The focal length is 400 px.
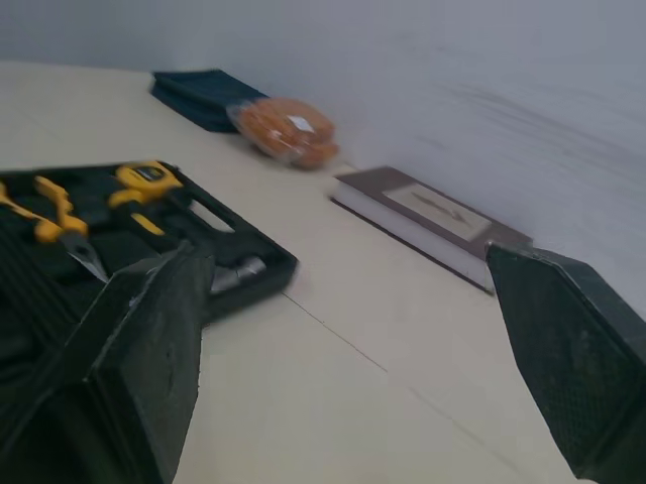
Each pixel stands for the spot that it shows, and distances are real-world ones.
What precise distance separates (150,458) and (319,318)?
0.288 meters

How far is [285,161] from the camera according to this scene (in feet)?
2.031

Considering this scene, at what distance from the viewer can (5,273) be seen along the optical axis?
253 millimetres

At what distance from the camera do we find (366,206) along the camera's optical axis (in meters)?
0.547

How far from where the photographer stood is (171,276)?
0.239 ft

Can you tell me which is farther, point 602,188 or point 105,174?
point 602,188

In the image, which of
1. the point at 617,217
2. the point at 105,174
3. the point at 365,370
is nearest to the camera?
the point at 365,370

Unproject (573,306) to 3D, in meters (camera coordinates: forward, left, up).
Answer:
(0.066, -0.042, -0.011)

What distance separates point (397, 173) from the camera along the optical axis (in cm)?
65.9

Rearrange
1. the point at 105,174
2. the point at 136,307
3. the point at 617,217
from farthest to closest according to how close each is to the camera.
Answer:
1. the point at 617,217
2. the point at 105,174
3. the point at 136,307

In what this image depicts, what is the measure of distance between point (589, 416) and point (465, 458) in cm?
23.7

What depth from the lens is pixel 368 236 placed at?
1.678 ft

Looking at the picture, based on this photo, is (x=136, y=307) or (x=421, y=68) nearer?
(x=136, y=307)

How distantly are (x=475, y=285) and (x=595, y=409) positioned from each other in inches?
17.43

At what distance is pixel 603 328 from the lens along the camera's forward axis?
0.060 meters

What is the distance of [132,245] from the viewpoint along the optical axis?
1.025 ft

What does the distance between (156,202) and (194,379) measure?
34.4 cm

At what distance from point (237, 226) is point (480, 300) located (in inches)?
11.23

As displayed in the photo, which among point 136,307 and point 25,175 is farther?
point 25,175

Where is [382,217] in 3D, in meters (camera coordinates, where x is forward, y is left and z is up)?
(0.538, -0.077, 0.032)

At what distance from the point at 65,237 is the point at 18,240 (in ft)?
0.094

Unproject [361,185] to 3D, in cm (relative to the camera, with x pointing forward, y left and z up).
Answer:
(57.1, -5.2, 8.0)

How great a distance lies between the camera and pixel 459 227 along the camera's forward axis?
0.539 meters
